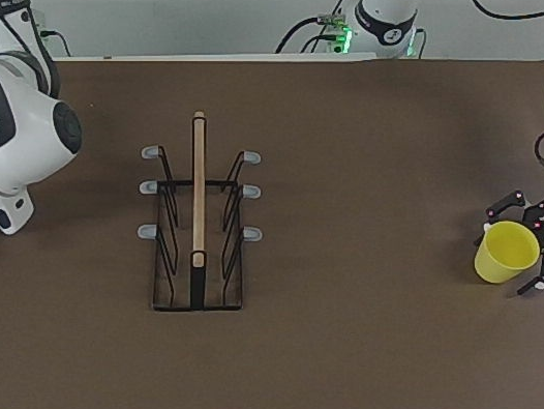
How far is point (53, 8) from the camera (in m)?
1.91
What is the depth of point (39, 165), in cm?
83.8
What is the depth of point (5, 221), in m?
0.90
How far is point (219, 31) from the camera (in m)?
2.01
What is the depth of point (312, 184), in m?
1.08
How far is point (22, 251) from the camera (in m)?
1.00
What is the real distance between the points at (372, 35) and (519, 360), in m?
0.71
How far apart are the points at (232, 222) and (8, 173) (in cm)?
36.9
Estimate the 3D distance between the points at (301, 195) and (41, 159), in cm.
45.1
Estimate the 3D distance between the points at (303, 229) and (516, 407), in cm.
38.5
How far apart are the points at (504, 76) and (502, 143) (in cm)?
17.9
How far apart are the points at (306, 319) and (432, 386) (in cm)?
19.3
